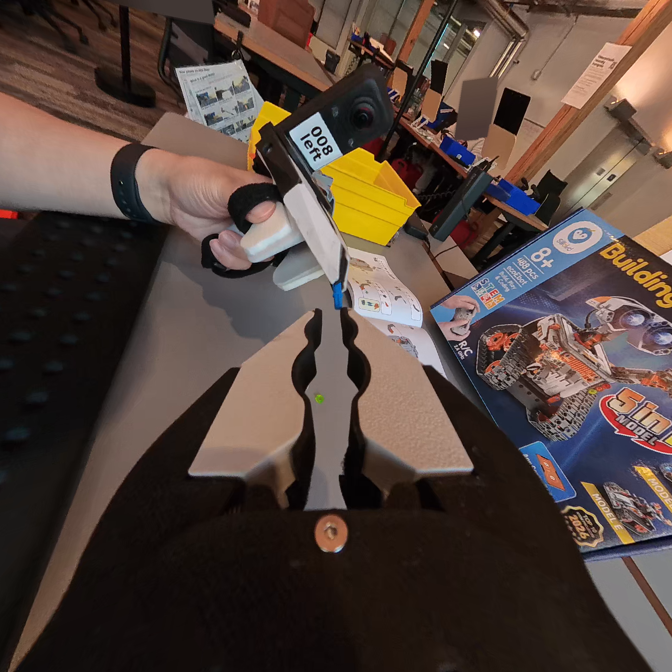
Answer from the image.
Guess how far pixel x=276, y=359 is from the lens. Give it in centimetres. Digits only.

9.9

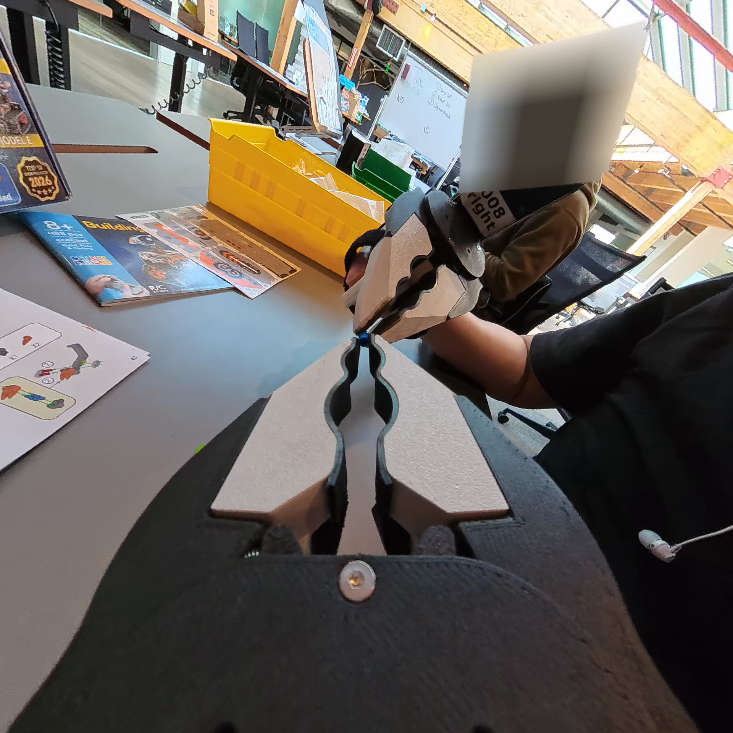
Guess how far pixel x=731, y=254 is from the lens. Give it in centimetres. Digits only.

498.1

